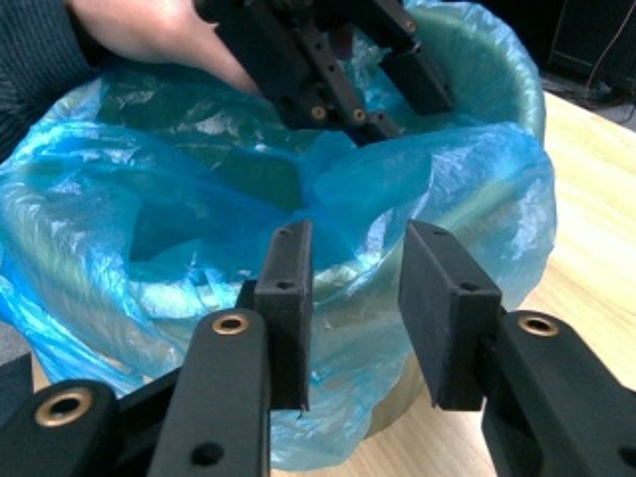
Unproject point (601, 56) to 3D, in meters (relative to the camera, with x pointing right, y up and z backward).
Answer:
(0.886, 0.569, -1.346)

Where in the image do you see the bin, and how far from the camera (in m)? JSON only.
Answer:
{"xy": [493, 68], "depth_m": 0.207}

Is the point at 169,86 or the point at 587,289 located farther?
the point at 587,289

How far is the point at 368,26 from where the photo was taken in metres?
0.21

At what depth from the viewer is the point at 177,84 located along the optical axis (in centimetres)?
24.5

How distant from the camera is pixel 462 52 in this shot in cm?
21.7

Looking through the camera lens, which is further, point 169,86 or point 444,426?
point 444,426

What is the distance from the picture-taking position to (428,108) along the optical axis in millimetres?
232

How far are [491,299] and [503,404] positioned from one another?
16mm

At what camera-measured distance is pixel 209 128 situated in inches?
10.14

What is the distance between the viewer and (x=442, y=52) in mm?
223

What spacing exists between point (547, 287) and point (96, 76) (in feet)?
1.10

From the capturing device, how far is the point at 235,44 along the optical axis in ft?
0.55

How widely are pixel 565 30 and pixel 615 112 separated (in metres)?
0.33

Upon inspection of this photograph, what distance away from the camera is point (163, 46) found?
0.632ft

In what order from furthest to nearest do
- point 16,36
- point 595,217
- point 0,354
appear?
point 0,354 → point 595,217 → point 16,36

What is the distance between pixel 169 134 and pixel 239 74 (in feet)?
0.27

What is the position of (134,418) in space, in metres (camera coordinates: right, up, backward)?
(-0.027, -0.026, -0.062)
